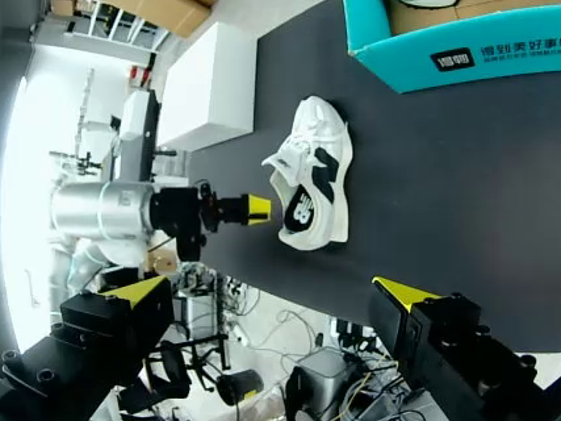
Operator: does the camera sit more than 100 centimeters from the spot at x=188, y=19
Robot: yes
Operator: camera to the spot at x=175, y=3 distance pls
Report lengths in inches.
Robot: approximately 98.1 inches
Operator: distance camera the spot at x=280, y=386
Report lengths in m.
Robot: approximately 1.664 meters
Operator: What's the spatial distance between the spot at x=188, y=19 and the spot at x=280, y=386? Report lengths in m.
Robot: approximately 4.013 meters
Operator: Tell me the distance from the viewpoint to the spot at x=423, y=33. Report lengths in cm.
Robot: approximately 23.6 centimeters
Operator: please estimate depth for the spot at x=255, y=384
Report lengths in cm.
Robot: approximately 176.7 centimeters
